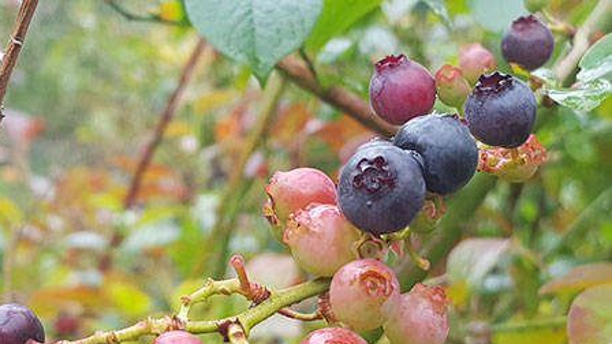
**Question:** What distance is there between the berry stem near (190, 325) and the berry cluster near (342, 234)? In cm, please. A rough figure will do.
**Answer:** 3 cm

